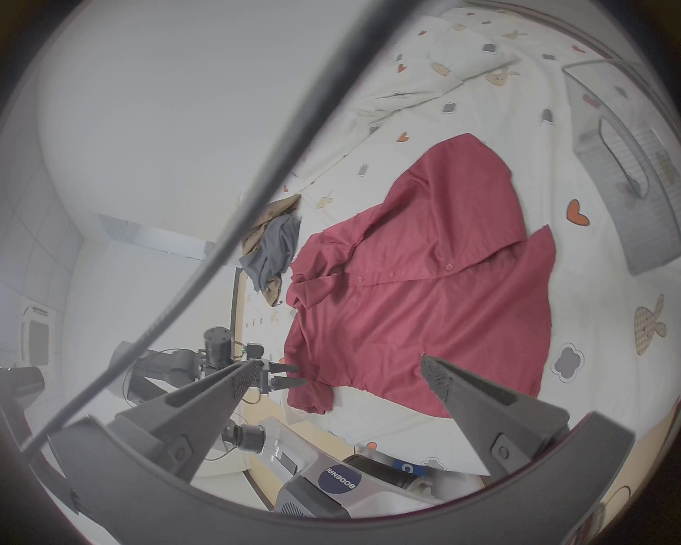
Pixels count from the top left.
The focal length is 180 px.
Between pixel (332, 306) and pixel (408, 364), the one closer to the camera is pixel (408, 364).
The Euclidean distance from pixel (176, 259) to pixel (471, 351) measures 366.2 cm.
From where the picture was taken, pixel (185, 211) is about 144.9 cm away.
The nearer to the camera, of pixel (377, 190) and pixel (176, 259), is pixel (377, 190).
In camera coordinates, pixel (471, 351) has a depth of 21.1 cm.
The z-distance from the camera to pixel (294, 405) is 39.8 cm.
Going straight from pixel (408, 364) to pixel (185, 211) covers 217.3 cm.
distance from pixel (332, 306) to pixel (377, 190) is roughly 31.6 cm
